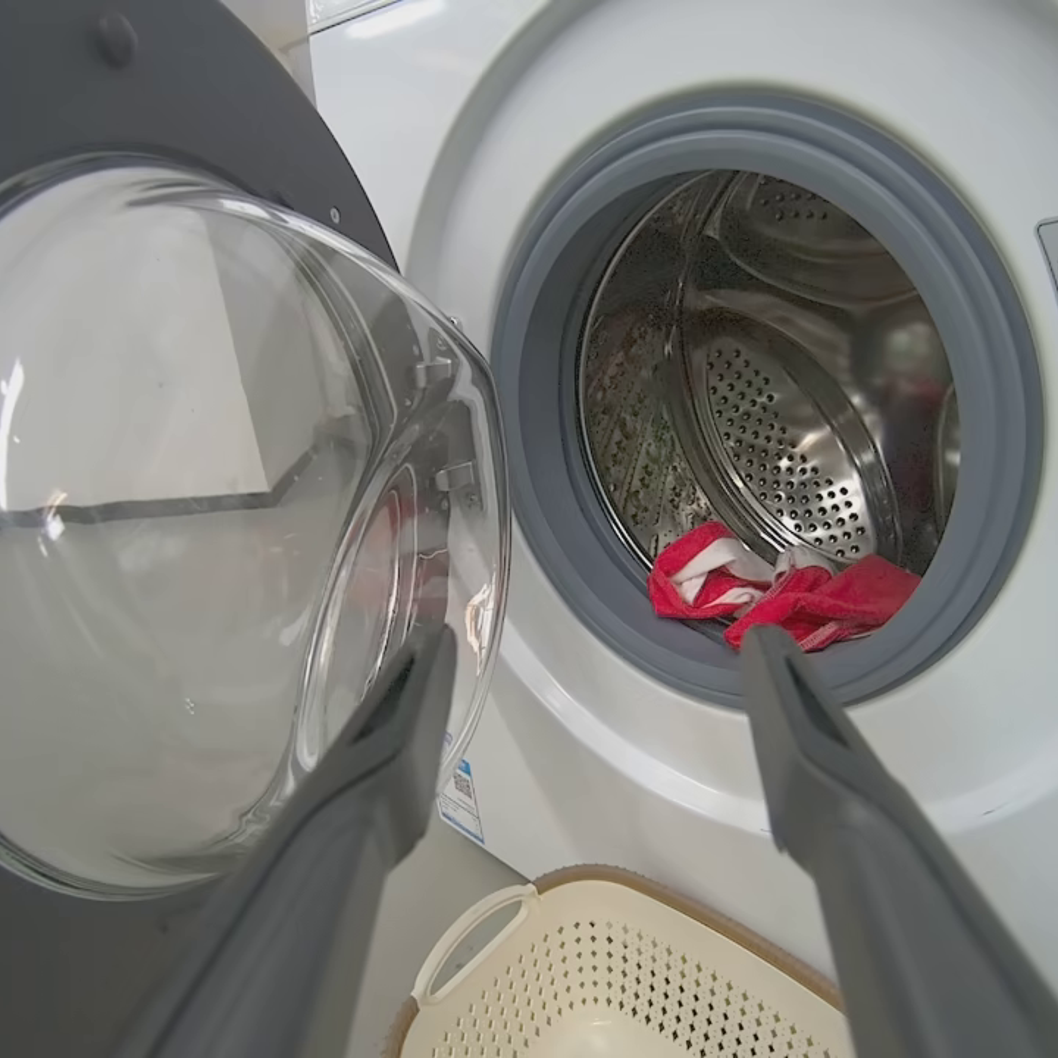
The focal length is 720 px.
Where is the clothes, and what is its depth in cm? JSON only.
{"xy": [797, 595], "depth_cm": 48.9}
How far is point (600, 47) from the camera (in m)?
0.364
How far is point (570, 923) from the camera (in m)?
0.578
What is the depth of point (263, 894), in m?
0.068
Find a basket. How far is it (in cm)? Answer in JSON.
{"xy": [635, 986], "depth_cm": 58.9}
